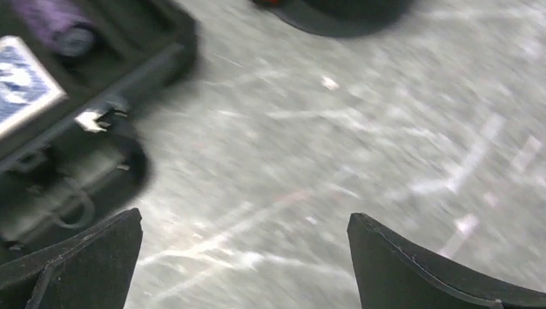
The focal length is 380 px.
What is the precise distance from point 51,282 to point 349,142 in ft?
0.974

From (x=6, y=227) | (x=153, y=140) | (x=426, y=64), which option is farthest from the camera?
(x=426, y=64)

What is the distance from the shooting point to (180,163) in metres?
0.324

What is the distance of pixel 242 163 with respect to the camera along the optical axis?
1.087 feet

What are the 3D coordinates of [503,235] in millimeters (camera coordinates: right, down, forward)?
(203, 71, 335)

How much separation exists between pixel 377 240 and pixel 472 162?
0.289 m

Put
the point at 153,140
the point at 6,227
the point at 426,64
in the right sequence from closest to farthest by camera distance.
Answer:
the point at 6,227 < the point at 153,140 < the point at 426,64

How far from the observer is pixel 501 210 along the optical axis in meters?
0.344

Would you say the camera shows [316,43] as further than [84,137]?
Yes

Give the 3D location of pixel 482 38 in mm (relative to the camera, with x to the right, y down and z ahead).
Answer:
(223, -123, 415)

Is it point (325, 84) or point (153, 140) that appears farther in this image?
point (325, 84)

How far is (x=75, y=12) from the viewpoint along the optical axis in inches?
11.44

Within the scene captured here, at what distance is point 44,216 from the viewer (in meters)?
0.271

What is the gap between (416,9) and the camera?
0.419 m

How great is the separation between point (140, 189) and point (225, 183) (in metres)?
0.071

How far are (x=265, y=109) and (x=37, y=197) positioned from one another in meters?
0.201

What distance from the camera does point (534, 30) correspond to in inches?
16.85

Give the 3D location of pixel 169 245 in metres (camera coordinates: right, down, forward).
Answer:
(-0.084, 0.074, 0.298)

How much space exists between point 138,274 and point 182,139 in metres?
0.119

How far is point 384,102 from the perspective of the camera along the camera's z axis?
0.371 m

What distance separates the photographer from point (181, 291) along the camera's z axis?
0.941ft

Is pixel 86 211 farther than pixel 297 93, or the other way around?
pixel 297 93

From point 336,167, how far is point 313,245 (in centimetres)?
7.3
